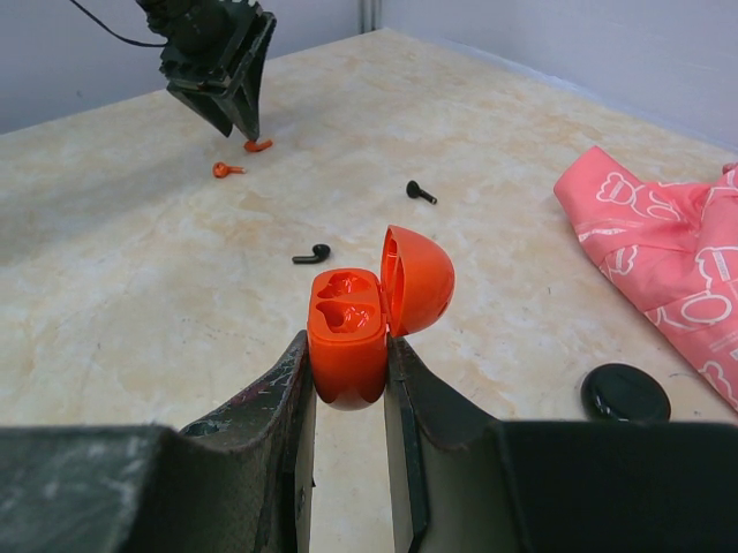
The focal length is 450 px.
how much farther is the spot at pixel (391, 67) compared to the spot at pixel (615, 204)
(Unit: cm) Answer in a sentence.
Measured from the camera, the spot at pixel (391, 67) sits behind the spot at pixel (615, 204) by 31.5 cm.

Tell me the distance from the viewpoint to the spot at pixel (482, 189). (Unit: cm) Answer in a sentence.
The depth at the spot at pixel (482, 189) is 45.1 cm.

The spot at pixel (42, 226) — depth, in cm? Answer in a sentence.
The z-distance from the camera to the spot at pixel (42, 226) is 41.3 cm.

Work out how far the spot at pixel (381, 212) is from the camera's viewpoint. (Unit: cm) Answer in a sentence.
From where the picture was taken, the spot at pixel (381, 212) is about 42.4 cm away.

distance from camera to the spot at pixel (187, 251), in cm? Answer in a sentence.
The depth of the spot at pixel (187, 251) is 38.7 cm.

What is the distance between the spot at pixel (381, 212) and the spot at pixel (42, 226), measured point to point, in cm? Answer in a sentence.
The 3D distance between the spot at pixel (381, 212) and the spot at pixel (42, 226) comes to 31.4 cm.

